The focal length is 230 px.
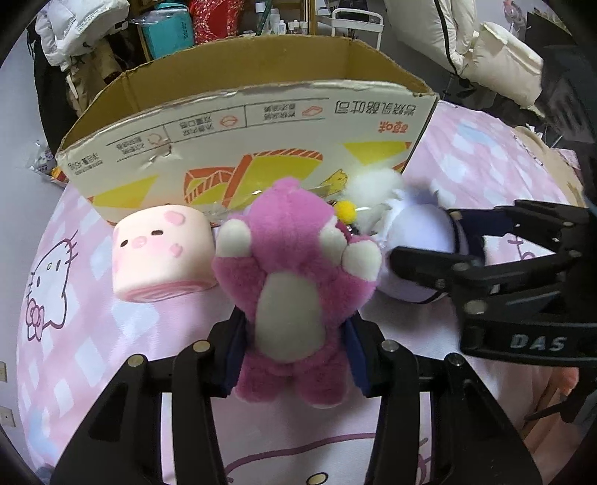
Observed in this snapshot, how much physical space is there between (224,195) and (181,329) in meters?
0.10

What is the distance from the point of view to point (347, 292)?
0.10 meters

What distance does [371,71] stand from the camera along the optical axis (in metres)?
0.16

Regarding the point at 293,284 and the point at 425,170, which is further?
the point at 425,170

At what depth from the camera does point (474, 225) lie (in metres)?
0.13

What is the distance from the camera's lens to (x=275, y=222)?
0.09 metres

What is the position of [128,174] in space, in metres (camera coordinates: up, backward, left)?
(0.040, -0.105, 0.097)

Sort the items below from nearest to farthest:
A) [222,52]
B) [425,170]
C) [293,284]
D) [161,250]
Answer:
[293,284], [161,250], [222,52], [425,170]

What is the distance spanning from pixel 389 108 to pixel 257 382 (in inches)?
6.40

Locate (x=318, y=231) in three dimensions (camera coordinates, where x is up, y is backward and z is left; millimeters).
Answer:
(5, -96, -10)

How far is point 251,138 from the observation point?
0.366 feet

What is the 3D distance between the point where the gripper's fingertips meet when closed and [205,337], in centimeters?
6.7

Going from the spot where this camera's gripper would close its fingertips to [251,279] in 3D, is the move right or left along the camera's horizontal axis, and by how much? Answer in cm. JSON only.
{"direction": "left", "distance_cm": 1.8}

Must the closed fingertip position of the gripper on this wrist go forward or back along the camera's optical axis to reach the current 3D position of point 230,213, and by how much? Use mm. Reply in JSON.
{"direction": "forward", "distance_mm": 35}

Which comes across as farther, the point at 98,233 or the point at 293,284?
the point at 98,233

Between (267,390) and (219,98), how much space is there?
0.14 m

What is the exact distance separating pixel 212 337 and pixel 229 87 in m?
0.23

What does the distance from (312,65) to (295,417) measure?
30.5cm

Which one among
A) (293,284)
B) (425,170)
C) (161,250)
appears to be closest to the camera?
(293,284)

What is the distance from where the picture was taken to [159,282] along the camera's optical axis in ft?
0.37

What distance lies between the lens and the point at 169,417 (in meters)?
0.10

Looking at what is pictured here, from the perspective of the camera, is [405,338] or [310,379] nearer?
[310,379]

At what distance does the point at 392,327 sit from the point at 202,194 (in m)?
0.16

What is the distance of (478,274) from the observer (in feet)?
0.23

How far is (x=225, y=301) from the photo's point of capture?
0.494 ft

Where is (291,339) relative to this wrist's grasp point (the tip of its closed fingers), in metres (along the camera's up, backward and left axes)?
(-0.007, 0.037, 0.002)

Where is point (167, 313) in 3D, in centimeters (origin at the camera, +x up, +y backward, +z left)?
(-5.2, -14.4, 9.3)
